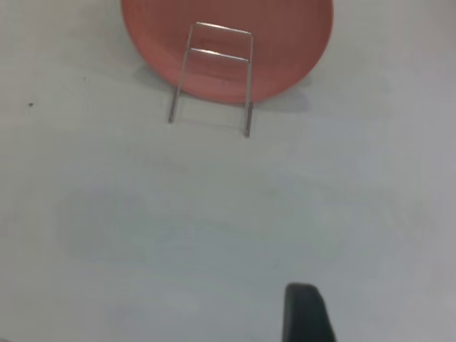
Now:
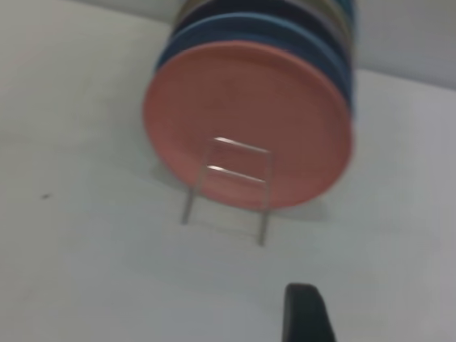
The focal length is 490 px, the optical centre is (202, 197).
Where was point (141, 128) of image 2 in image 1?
[119, 35]
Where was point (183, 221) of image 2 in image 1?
[170, 120]
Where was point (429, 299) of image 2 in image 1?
[411, 174]
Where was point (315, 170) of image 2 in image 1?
[296, 53]
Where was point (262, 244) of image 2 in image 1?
[248, 136]
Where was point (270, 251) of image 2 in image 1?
[257, 141]
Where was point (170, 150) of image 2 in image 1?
[151, 47]
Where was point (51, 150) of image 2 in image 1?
[30, 61]
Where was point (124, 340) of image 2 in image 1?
[122, 228]
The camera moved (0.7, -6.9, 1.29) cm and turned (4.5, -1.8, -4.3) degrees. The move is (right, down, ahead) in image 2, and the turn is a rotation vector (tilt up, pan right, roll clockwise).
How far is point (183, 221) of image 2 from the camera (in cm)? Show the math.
In image 1: (170, 120)
Lens distortion: small
Without the rotation = (170, 120) rotated by (-4.5, 1.8, 4.3) degrees = (190, 158)
Parallax in y = 158 - 221 = -63 px
Pixels from centre = 158 - 197 = -39 px
Depth = (focal length * move down - pixels from centre * move ahead) / parallax = (490 * (-6.9) - (-39) * 1.29) / (-63) = (-3381 - (-50.31)) / (-63) = -3330.69 / (-63) = 52.9 cm
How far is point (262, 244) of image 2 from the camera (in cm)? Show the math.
In image 1: (248, 136)
Lens distortion: small
Without the rotation = (248, 136) rotated by (-4.5, 1.8, 4.3) degrees = (266, 179)
Parallax in y = 179 - 244 = -65 px
Pixels from centre = 179 - 197 = -18 px
Depth = (focal length * move down - pixels from centre * move ahead) / parallax = (490 * (-6.9) - (-18) * 1.29) / (-65) = (-3381 - (-23.22)) / (-65) = -3357.78 / (-65) = 51.7 cm
